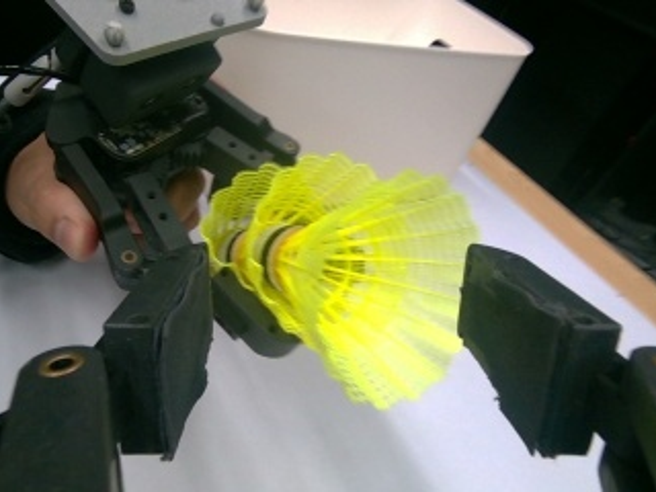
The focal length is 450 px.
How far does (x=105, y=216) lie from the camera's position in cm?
15.3

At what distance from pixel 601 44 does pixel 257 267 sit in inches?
57.72

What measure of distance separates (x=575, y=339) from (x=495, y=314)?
0.82 inches

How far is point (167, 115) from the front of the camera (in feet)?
0.606

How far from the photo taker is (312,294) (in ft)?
0.480

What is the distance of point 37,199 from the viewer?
0.170 m

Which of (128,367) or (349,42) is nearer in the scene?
(128,367)

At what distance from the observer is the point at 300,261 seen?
0.481 feet

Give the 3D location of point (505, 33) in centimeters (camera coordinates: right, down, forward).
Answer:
(14.7, -17.7, 38.0)

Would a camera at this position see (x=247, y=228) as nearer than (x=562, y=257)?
Yes

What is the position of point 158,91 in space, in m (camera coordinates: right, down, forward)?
(-0.066, -0.060, 0.168)

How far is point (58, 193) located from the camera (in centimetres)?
16.5

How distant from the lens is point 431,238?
15.2 centimetres

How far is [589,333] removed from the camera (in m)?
0.069

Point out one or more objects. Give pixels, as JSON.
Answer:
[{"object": "shuttlecocks", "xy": [347, 277]}]

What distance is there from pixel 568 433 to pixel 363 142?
0.943 feet

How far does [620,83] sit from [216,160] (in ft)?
4.679

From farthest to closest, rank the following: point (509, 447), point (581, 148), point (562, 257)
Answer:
point (581, 148)
point (562, 257)
point (509, 447)
